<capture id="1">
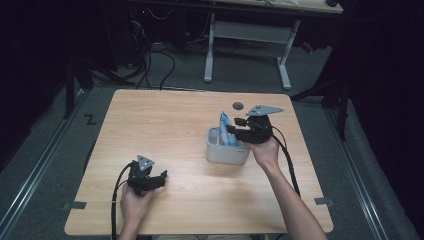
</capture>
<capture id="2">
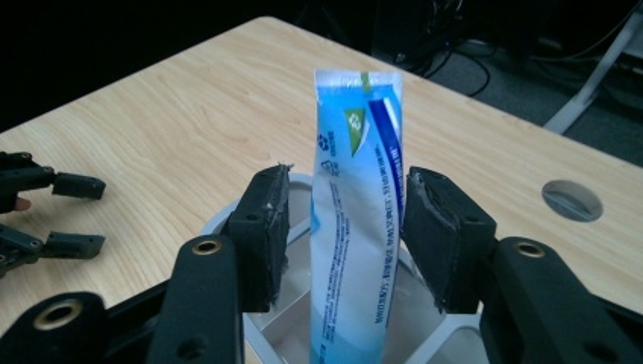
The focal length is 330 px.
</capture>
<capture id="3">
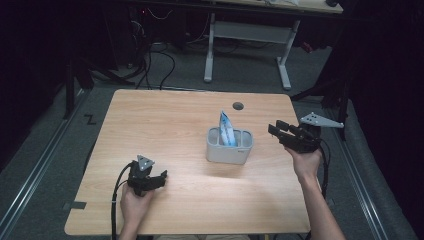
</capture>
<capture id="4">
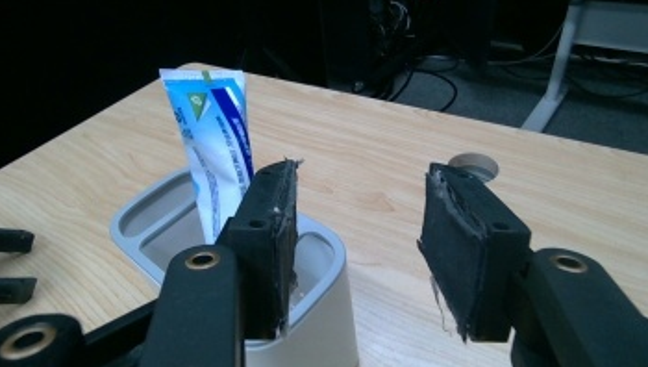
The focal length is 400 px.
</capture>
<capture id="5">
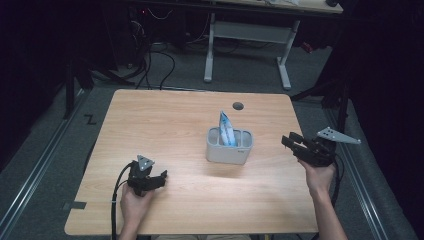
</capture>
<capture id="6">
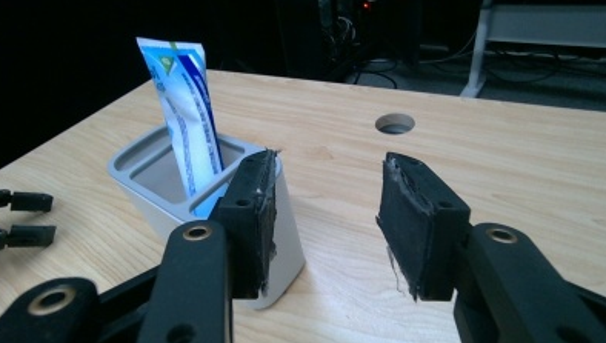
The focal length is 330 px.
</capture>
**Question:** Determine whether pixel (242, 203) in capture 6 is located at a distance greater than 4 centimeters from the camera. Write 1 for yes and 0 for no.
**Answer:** 1

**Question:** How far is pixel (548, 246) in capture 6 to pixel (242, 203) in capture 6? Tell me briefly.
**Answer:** It's about 29.0 centimeters.

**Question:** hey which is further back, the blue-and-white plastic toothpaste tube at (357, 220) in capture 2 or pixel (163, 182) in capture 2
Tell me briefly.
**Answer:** My answer is pixel (163, 182) in capture 2.

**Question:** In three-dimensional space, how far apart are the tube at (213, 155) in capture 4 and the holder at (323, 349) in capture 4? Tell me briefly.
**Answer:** About 12.1 centimeters.

